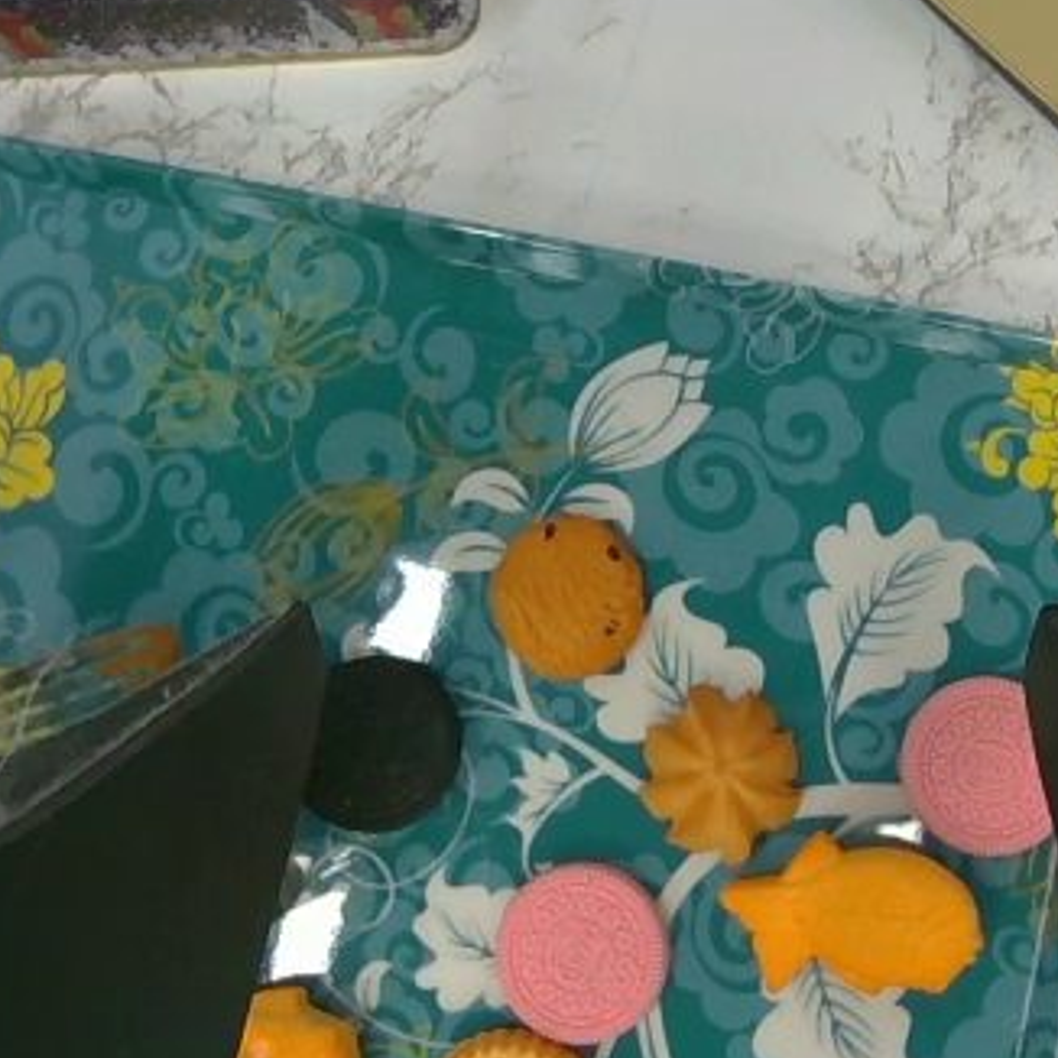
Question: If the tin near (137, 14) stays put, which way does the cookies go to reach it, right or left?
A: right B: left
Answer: B: left

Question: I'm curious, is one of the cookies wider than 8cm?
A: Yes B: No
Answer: B: No

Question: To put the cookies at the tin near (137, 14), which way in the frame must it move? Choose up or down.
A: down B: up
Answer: B: up

